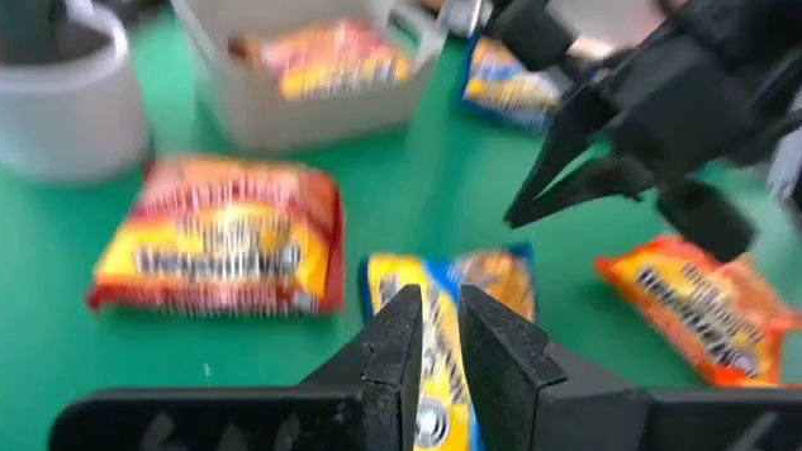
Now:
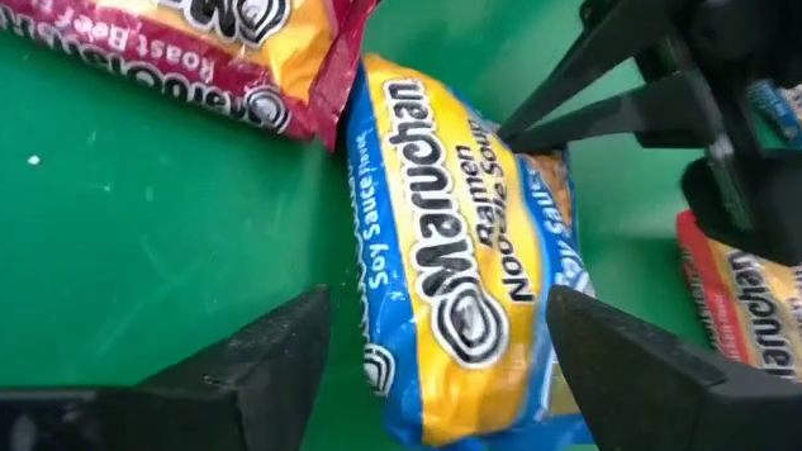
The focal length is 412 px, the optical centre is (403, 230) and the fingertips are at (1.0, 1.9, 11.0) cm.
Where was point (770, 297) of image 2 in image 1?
[679, 296]
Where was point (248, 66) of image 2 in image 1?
[291, 287]
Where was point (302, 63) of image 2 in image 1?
[316, 274]
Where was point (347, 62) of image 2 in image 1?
[339, 264]
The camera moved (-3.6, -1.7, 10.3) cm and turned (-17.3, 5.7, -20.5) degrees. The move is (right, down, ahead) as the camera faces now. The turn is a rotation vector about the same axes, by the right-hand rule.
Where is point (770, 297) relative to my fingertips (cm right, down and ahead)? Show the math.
Match in image 1: (679, 296)
Lens distortion: small
Corrected for the turn = (679, 296) rotated by (17.3, -5.7, 20.5) degrees = (601, 251)
Shift in x = 601 − 770 = -169 px
Pixels from centre = 601 − 403 = 198 px
Depth = (focal length × move right − pixels from centre × move ahead) / shift = (412 × (-3.6) − 198 × 10.3) / (-169) = (-1483.2 − 2039.4) / (-169) = -3522.6 / (-169) = 20.8 cm
Right of the camera ≈ 18.8 cm
Down from the camera ≈ 3.4 cm
From the fingertips = (right, down, depth) − fingertips = (18.8, 3.4, 20.8) − (1.0, 1.9, 11.0) = (17.8, 1.5, 9.8) cm
Would closing now pinch that exact spot? no
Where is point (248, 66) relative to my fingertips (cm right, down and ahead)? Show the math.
Match in image 1: (291, 287)
Lens distortion: small
Corrected for the turn = (291, 287) rotated by (17.3, -5.7, 20.5) degrees = (253, 111)
Shift in y = 111 − 66 = 45 px
Pixels from centre = 111 − 230 = -119 px
Depth = (focal length × move down − pixels from centre × move ahead) / shift = (412 × (-1.7) − (-119) × 10.3) / 45 = (-700.4 − (-1225.7)) / 45 = 525.3 / 45 = 11.7 cm
Right of the camera = (x − centre x) × depth / focal length = (248 − 403) × 11.7 / 412 = -4.4 cm
Down from the camera = (y − centre y) × depth / focal length = (66 − 230) × 11.7 / 412 = -4.7 cm
From the fingertips = (right, down, depth) − fingertips = (-4.4, -4.7, 11.7) − (1.0, 1.9, 11.0) = (-5.4, -6.6, 0.7) cm
Would closing now pinch that exact spot? no
